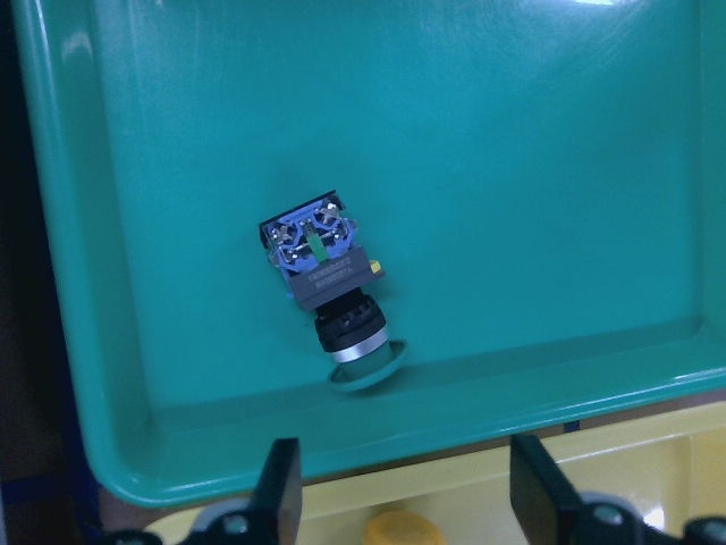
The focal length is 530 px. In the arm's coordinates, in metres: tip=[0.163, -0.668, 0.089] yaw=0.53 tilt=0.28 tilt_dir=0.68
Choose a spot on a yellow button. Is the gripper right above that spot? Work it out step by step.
Yellow button: pixel (394, 527)
Spot straight below the gripper: (338, 384)
Offset right in the image: about 0.021 m
Offset up in the image: about -0.065 m
Image right, in the arm's axes = (cos(yaw), sin(yaw)) = (cos(0.53), sin(0.53)) = (0.863, 0.506)
Image up, in the arm's axes = (-sin(yaw), cos(yaw)) = (-0.506, 0.863)
Move = offset right * image right + offset up * image up = 0.021 * (0.863, 0.506) + (-0.065) * (-0.506, 0.863) = (0.051, -0.045) m
New position = tip + move = (0.163, -0.668) + (0.051, -0.045) = (0.214, -0.713) m
Distance to move = sqrt(0.051^2 + (-0.045)^2) = 0.068 m
Lined up (within 0.02 m)? 0.068 >= 0.02, so no
